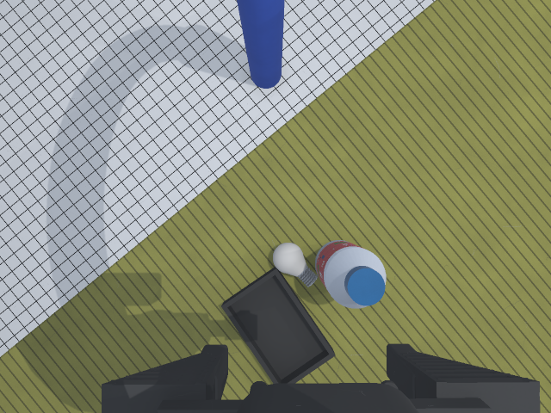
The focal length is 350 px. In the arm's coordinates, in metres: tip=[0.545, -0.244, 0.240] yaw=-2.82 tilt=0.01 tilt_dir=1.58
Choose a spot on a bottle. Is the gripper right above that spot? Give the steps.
Bottle: at (350, 274)
Going straight down, the gripper lands at: (287, 267)
Gap right in the image ≈ 0.049 m
Gap up in the image ≈ 0.008 m
Image right, in the arm's axes = (cos(yaw), sin(yaw)) = (cos(-2.82), sin(-2.82)) = (-0.949, -0.316)
Image up, in the arm's axes = (-sin(yaw), cos(yaw)) = (0.316, -0.949)
Move = gap right × image right + gap up × image up = 0.049 × (-0.949, -0.316) + 0.008 × (0.316, -0.949) = (-0.044, -0.023) m
Goal = tip + move = (0.545, -0.244) + (-0.044, -0.023) = (0.501, -0.267) m
Distance to move = √((-0.044)² + (-0.023)²) = 0.050 m
Lined up (within 0.02 m)? 0.050 ≥ 0.02, so no
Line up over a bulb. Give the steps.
Bulb: at (293, 262)
Going straight down, the gripper lands at: (287, 267)
Gap right in the image ≈ 0.006 m
Gap up in the image ≈ 0.004 m
Image right, in the arm's axes = (cos(yaw), sin(yaw)) = (cos(-2.82), sin(-2.82)) = (-0.949, -0.316)
Image up, in the arm's axes = (-sin(yaw), cos(yaw)) = (0.316, -0.949)
Move = gap right × image right + gap up × image up = 0.006 × (-0.949, -0.316) + 0.004 × (0.316, -0.949) = (-0.004, -0.006) m
Goal = tip + move = (0.545, -0.244) + (-0.004, -0.006) = (0.541, -0.250) m
Distance to move = √((-0.004)² + (-0.006)²) = 0.007 m
Lined up before moving (within 0.02 m)? 0.007 < 0.02, so yes
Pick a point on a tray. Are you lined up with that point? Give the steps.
Tray: at (278, 329)
Going straight down, the gripper lands at: (287, 267)
Gap right in the image ≈ -0.009 m
Gap up in the image ≈ -0.074 m
Image right, in the arm's axes = (cos(yaw), sin(yaw)) = (cos(-2.82), sin(-2.82)) = (-0.949, -0.316)
Image up, in the arm's axes = (-sin(yaw), cos(yaw)) = (0.316, -0.949)
Move = gap right × image right + gap up × image up = -0.009 × (-0.949, -0.316) + (-0.074) × (0.316, -0.949) = (-0.015, 0.073) m
Goal = tip + move = (0.545, -0.244) + (-0.015, 0.073) = (0.530, -0.171) m
Distance to move = √((-0.015)² + 0.073²) = 0.075 m
Lined up (within 0.02 m)? 0.075 ≥ 0.02, so no
